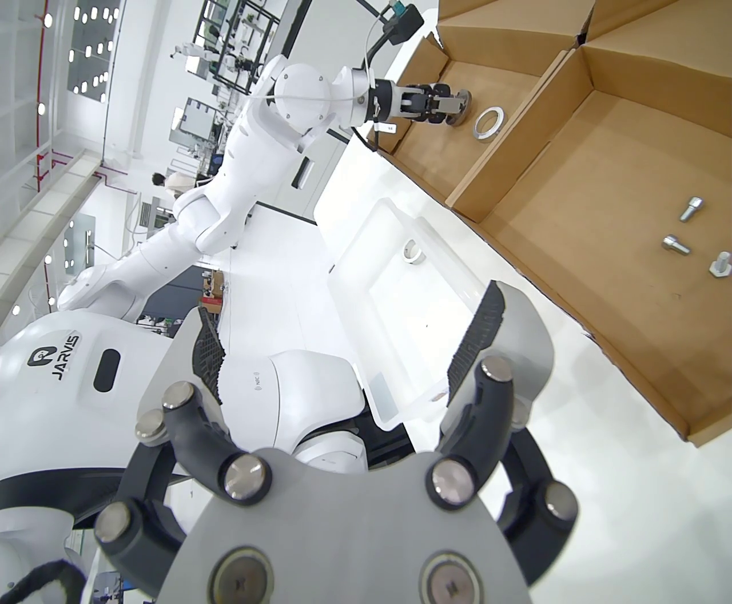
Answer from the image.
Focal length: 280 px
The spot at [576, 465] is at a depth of 24.8 centimeters.
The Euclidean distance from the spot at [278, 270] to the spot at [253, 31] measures 298.6 centimeters.
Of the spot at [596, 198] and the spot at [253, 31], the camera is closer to the spot at [596, 198].
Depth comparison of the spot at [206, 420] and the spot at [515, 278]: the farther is the spot at [515, 278].
